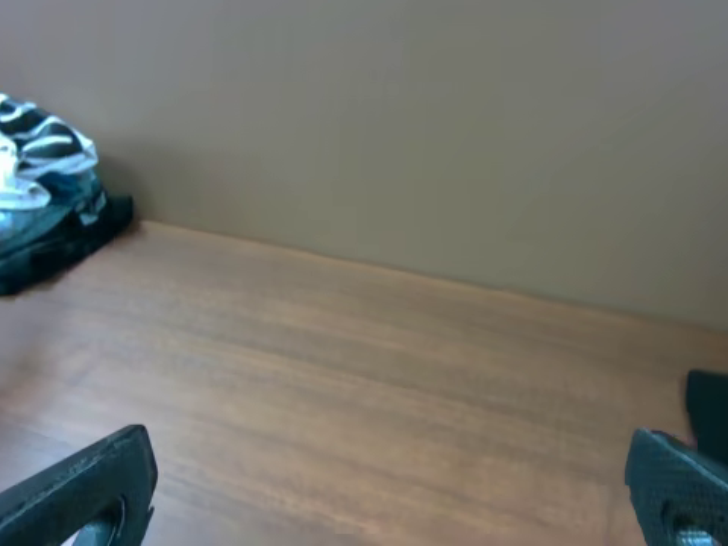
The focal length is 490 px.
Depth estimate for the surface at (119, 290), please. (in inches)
approx. 22.7in
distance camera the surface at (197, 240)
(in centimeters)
approx. 71.0cm
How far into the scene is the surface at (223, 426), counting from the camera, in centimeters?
approx. 39.2cm
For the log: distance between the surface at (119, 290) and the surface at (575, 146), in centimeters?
approx. 53.5cm
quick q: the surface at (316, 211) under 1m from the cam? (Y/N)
Y
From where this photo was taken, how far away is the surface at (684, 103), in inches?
approx. 18.4in
